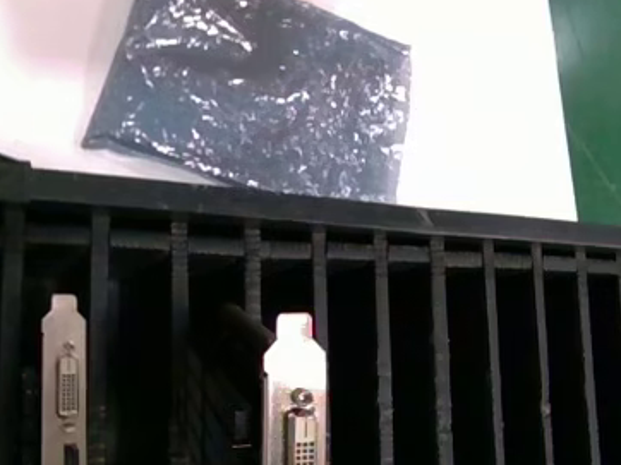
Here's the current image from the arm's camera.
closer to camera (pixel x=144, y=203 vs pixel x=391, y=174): Pixel x=144, y=203
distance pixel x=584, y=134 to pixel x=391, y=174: 247 millimeters
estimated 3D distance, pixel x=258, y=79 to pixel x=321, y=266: 193 millimeters
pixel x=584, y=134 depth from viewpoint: 676 millimeters
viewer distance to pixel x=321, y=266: 359 millimeters
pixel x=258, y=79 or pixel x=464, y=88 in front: Pixel x=258, y=79
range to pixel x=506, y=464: 426 millimeters
